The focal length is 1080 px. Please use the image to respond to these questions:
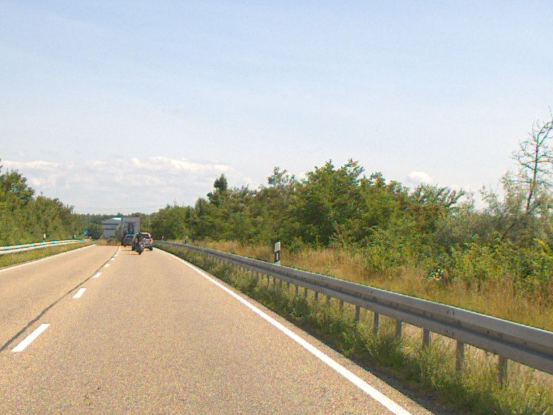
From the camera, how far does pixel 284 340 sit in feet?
50.2

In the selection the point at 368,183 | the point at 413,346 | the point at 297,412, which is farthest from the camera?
the point at 368,183

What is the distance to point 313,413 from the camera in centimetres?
919

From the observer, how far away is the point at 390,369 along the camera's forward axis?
11896mm

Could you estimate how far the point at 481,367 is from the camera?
10.7 metres

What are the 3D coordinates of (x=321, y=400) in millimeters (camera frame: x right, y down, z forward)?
(403, 1672, 9890)

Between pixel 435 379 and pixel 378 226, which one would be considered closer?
pixel 435 379

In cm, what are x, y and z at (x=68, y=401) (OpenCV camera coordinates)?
(-187, 167, 960)

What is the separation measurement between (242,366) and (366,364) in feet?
4.74

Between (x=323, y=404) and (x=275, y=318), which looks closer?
(x=323, y=404)

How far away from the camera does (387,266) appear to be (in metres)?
34.7

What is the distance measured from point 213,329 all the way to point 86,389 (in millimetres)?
6647

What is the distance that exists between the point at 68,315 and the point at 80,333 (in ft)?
11.8

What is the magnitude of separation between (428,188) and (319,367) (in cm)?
4694

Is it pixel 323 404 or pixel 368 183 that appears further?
pixel 368 183

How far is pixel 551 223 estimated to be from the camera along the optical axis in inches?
1453

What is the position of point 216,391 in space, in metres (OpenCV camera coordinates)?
(-0.58, 1.67, 10.31)

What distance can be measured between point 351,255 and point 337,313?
2377cm

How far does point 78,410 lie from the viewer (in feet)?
29.9

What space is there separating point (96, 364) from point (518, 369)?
4.94m

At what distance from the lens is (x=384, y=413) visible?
30.2 feet

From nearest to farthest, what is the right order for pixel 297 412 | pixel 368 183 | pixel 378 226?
1. pixel 297 412
2. pixel 378 226
3. pixel 368 183

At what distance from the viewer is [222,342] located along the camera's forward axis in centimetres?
1485
